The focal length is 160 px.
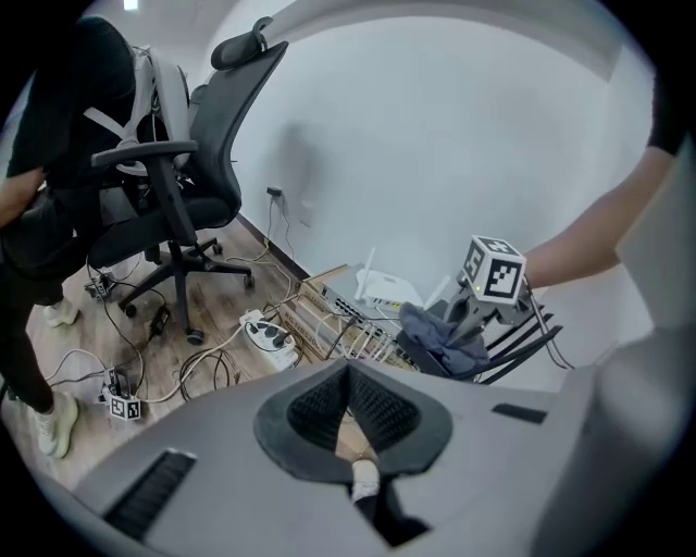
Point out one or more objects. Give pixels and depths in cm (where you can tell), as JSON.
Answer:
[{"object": "office chair", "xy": [179, 186]}, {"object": "network switch", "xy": [345, 307], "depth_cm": 39.1}, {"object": "cloth", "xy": [439, 332], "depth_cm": 26.6}]

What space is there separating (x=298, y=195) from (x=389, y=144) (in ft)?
1.595

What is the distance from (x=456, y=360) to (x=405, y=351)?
3.95 inches

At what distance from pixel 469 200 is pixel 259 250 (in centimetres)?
116.6

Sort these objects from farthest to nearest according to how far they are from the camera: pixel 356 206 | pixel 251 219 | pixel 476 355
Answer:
1. pixel 251 219
2. pixel 356 206
3. pixel 476 355

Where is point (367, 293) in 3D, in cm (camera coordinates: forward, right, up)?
(37.3, 4.4, -3.5)

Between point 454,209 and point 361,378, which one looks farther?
point 454,209

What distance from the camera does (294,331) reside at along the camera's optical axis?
50.7 centimetres

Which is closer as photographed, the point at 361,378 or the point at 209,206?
the point at 361,378

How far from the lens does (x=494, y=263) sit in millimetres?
167

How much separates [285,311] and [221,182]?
482 mm

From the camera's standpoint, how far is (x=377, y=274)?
45.7cm

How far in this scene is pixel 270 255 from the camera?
1043 millimetres

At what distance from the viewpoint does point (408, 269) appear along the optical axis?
54.9 cm

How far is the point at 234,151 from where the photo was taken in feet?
3.327

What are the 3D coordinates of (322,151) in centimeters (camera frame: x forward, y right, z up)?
(58.5, -10.5, 52.9)

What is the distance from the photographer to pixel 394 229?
53.4 cm

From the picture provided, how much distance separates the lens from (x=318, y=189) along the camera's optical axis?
2.177 feet
